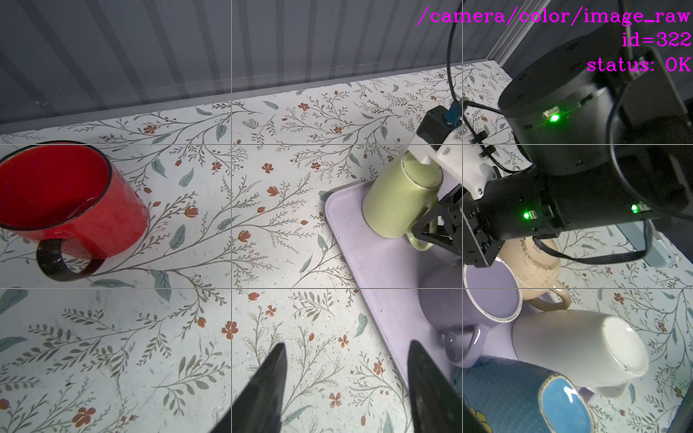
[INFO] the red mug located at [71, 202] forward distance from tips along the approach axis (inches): 8
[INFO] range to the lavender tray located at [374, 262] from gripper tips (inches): 10
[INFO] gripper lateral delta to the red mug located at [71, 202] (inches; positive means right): -12
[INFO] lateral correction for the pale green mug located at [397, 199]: right
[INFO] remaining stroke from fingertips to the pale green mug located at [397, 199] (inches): 8
